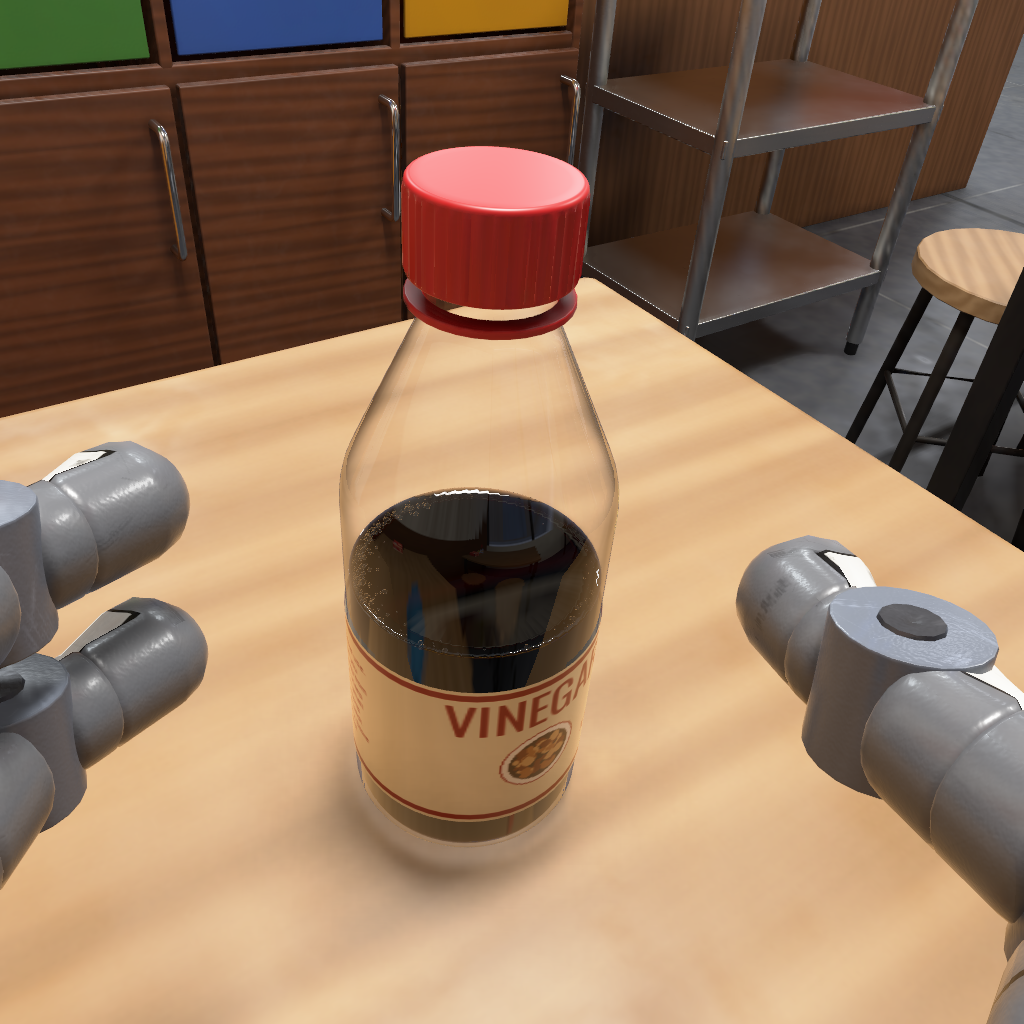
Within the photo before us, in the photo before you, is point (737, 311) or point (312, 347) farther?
point (737, 311)

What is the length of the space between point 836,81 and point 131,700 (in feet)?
6.50

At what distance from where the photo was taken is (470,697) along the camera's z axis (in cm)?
18.2

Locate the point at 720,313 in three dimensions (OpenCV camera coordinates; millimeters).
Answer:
(381, -363, 1677)

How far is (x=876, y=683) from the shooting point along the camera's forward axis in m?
0.10

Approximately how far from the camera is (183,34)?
1.11 metres

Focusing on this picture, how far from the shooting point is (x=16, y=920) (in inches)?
7.88

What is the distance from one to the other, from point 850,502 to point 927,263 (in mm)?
1128

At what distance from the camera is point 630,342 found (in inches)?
16.67

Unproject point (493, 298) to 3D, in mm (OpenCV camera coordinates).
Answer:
(-3, -33, 142)

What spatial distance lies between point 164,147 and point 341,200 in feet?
0.91

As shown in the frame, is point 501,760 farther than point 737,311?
No

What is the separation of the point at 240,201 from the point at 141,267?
0.521 ft

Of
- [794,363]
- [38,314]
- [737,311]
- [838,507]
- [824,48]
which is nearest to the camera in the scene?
[838,507]

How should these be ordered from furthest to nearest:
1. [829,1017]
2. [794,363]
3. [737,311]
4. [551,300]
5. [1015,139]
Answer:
1. [1015,139]
2. [794,363]
3. [737,311]
4. [829,1017]
5. [551,300]

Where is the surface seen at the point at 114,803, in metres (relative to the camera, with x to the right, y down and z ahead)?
(-0.097, 0.071, 0.224)

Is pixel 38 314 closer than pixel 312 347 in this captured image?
No

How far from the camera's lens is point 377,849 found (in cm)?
21.9

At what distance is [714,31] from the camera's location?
2.02 m

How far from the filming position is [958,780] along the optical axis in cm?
8.8

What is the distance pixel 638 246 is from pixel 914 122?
0.55 m

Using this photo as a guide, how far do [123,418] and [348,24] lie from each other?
1.06 meters

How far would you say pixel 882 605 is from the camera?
0.358 feet
